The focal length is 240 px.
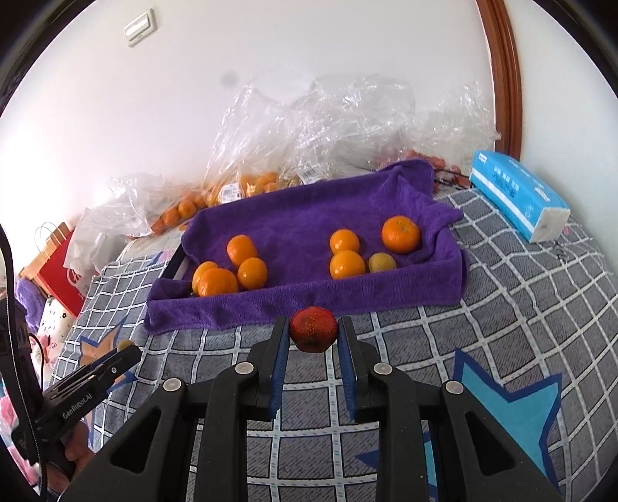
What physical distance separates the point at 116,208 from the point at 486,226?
23.29 inches

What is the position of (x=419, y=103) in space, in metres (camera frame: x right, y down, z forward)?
(0.225, -0.340, 0.387)

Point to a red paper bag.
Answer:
(58, 270)

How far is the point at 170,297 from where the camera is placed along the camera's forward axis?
9.59 inches

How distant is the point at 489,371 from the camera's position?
5.15 inches

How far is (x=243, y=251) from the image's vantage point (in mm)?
256

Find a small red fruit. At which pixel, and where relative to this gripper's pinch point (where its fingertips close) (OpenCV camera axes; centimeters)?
(313,329), offset (-0.1, -0.6, -2.3)

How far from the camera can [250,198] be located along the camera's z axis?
0.36 m

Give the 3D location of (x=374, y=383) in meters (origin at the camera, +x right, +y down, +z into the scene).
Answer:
(0.020, 0.040, 0.070)

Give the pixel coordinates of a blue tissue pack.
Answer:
(518, 192)

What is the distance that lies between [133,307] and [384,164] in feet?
1.50

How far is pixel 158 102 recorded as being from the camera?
364 mm

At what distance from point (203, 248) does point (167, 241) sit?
13.8 cm

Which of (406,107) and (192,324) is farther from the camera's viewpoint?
(406,107)

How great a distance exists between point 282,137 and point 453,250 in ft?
1.16

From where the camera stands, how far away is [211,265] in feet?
0.83

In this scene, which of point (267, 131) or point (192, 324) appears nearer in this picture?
point (192, 324)

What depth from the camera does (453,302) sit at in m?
0.18

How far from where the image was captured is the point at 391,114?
279 mm

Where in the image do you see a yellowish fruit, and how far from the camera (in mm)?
(382, 263), 209 mm

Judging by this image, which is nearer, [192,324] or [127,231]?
[192,324]
